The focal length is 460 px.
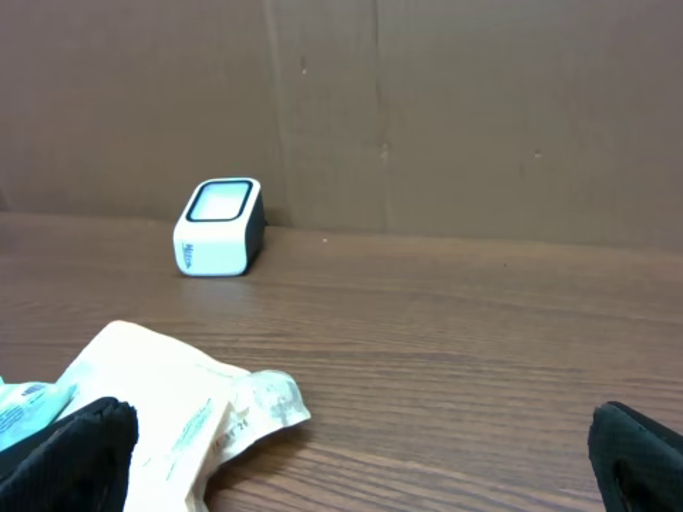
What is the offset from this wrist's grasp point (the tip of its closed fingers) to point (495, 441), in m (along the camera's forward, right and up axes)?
(0.217, 0.101, -0.094)

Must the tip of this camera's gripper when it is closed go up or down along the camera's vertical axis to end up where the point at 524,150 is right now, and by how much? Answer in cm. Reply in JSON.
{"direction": "up", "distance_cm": 16.4}

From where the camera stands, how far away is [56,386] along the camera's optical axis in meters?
0.368

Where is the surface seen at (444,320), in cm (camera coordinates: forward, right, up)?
(44.7, 10.1, -6.3)

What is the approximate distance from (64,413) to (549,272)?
18.85 inches

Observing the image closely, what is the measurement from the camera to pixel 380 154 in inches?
24.21

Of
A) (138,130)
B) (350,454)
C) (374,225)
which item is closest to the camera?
(350,454)

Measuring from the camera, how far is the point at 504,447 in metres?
0.306

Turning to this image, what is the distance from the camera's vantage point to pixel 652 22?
1.482 ft

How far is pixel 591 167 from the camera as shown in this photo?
0.530m

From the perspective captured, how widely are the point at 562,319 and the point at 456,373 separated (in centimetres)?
13.5

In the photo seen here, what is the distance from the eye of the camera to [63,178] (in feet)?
2.809

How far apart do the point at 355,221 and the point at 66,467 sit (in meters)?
0.606

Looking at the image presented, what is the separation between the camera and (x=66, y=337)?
480mm

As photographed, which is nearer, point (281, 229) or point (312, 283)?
point (312, 283)

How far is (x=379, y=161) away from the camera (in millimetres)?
620

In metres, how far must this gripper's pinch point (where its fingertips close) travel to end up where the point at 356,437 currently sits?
0.251

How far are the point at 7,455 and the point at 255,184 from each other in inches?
22.18

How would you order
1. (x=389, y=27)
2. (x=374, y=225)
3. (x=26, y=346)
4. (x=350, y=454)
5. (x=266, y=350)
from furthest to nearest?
(x=374, y=225), (x=389, y=27), (x=26, y=346), (x=266, y=350), (x=350, y=454)

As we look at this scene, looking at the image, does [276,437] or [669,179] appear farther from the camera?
[669,179]

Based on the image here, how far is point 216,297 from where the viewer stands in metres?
0.529

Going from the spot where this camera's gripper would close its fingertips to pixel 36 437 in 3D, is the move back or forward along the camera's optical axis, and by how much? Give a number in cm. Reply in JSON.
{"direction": "back", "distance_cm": 2.0}

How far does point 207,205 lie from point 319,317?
227mm

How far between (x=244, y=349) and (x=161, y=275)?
0.715ft

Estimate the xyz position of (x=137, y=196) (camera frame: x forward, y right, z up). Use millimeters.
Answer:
(807, -346, 101)

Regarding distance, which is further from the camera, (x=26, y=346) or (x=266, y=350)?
(x=26, y=346)

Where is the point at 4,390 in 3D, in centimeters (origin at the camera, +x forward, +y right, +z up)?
(36.0, -25.1, -10.1)
